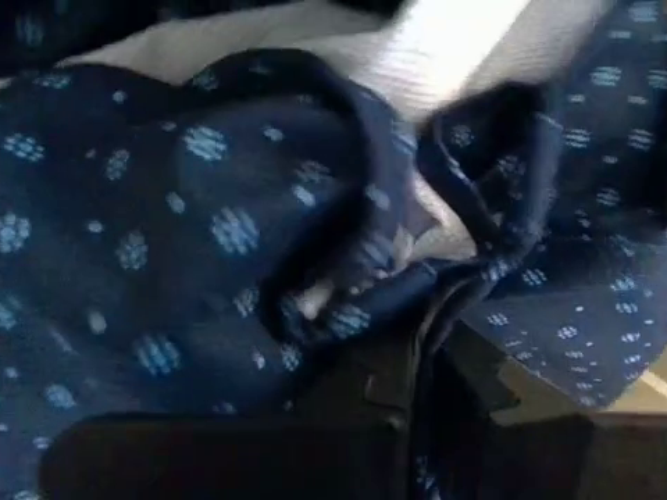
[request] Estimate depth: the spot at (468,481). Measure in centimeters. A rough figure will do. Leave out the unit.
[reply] 7
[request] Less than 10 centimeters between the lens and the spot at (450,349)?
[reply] Yes.
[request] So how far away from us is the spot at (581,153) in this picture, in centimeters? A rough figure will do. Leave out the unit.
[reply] 13
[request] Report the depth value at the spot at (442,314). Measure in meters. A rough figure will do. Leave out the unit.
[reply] 0.09
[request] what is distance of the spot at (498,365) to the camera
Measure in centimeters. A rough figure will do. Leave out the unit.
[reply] 7
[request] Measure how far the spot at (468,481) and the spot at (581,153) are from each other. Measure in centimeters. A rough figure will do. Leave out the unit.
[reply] 10
